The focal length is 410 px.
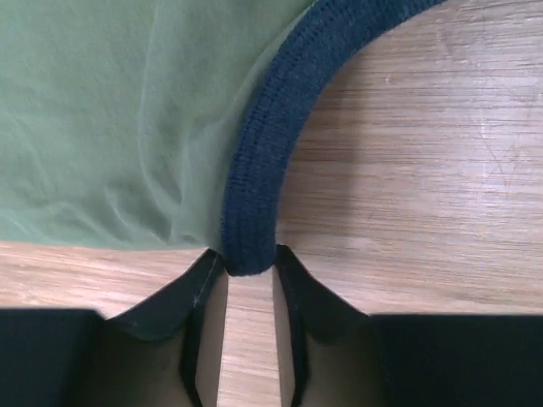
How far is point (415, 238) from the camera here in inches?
5.51

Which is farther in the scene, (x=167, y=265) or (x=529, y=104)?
(x=167, y=265)

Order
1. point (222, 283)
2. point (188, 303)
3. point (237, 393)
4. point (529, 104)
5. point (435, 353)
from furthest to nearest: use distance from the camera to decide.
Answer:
point (237, 393) → point (222, 283) → point (529, 104) → point (188, 303) → point (435, 353)

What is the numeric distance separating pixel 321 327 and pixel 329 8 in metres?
0.082

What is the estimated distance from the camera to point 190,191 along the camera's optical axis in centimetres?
14.6

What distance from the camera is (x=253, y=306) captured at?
171 mm

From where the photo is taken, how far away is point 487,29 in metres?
0.109

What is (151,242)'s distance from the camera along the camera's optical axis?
166mm

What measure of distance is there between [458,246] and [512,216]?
0.061 feet

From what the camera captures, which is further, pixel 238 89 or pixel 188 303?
pixel 238 89

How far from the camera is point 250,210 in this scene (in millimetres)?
132

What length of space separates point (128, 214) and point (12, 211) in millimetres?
61

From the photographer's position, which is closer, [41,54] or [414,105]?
[414,105]

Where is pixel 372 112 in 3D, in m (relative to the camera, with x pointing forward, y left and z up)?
(0.125, -0.031, 0.028)

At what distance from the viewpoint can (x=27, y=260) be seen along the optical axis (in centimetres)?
19.4

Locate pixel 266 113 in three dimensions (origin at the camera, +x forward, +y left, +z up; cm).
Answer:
(12.2, 0.2, 2.7)

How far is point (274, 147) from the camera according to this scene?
125mm

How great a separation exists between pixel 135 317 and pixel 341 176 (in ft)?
0.272

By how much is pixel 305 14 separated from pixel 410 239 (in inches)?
3.16

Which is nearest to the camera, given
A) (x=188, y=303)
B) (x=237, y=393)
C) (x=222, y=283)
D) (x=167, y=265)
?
(x=188, y=303)

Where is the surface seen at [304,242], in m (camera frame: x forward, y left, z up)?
(0.151, -0.012, -0.014)

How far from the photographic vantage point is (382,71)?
11.9 cm
